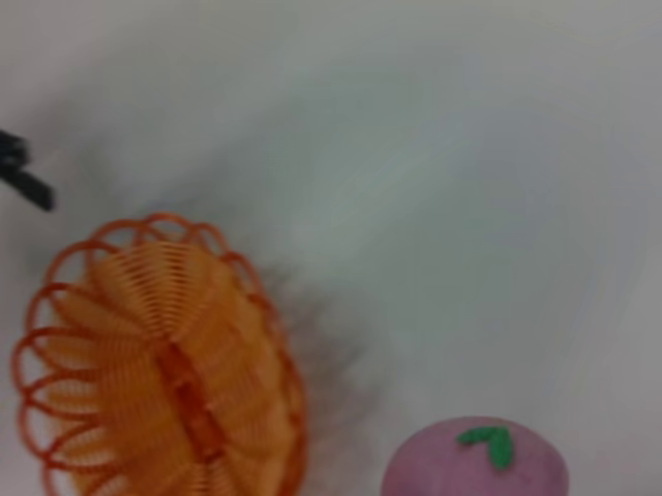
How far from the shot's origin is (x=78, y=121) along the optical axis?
0.434 meters

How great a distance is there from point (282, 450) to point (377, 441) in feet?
0.139

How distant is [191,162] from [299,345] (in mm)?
147

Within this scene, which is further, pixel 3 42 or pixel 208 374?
pixel 3 42

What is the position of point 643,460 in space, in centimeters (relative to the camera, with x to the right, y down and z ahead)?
(12.0, 8.3, 24.8)

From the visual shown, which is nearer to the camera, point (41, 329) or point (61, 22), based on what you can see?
point (41, 329)

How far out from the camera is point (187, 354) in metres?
0.314

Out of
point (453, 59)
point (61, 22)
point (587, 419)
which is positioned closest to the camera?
point (587, 419)

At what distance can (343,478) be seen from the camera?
0.272m

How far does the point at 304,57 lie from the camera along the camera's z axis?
0.411 metres

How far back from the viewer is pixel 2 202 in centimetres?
41.2

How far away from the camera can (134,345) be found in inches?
12.62

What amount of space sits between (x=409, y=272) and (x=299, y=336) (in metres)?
0.064

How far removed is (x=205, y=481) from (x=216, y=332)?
69 millimetres

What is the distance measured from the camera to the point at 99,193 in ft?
1.295

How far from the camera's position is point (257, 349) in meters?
0.295

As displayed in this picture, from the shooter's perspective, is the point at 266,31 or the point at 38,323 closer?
the point at 38,323

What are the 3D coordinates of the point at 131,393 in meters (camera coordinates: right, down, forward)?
(-0.100, 0.070, 0.308)

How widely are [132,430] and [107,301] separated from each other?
2.71 inches

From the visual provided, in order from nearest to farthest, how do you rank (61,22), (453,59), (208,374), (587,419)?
(587,419), (208,374), (453,59), (61,22)

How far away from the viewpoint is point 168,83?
43.1 centimetres

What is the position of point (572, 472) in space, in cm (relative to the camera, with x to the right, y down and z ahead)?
(9.4, 8.9, 25.2)

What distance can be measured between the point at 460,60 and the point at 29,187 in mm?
250
